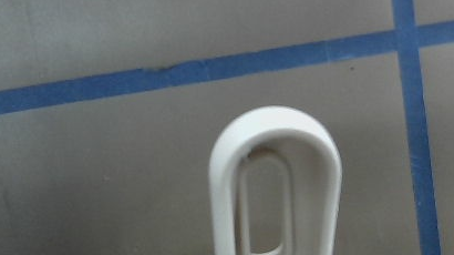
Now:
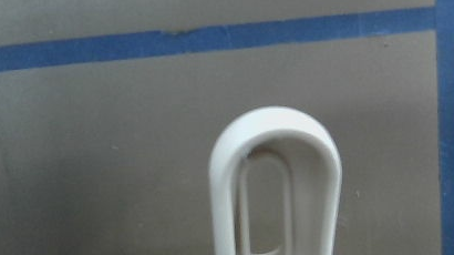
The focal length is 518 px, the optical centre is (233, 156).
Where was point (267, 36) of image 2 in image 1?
[241, 67]
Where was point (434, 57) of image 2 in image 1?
[398, 76]
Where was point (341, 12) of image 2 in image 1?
[308, 41]
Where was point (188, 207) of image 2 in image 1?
[179, 230]
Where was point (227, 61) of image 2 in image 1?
[206, 92]
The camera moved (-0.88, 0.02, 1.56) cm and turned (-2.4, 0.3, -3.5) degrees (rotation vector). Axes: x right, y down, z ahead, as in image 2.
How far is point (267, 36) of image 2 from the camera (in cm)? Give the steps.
Match in image 1: (241, 67)
Lens distortion: small
With the camera's turn undone = (241, 67) rotated by (2.4, -0.3, 3.5) degrees = (244, 45)
Disparity in x = 244 − 267 = -23 px
Pixels from centre = 244 − 233 = 11 px
Depth = (focal length × move right − pixels from centre × move ahead) ÷ disparity = (518 × (-0.88) − 11 × 1.56) ÷ (-23) = (-455.84 − 17.16) ÷ (-23) = -473 ÷ (-23) = 20.6 cm
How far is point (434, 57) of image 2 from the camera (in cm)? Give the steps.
Match in image 1: (398, 76)
Lens distortion: small
With the camera's turn undone = (398, 76) rotated by (2.4, -0.3, 3.5) degrees = (401, 64)
Disparity in x = 401 − 434 = -33 px
Pixels from centre = 401 − 233 = 168 px
Depth = (focal length × move right − pixels from centre × move ahead) ÷ disparity = (518 × (-0.88) − 168 × 1.56) ÷ (-33) = (-455.84 − 262.08) ÷ (-33) = -717.92 ÷ (-33) = 21.8 cm
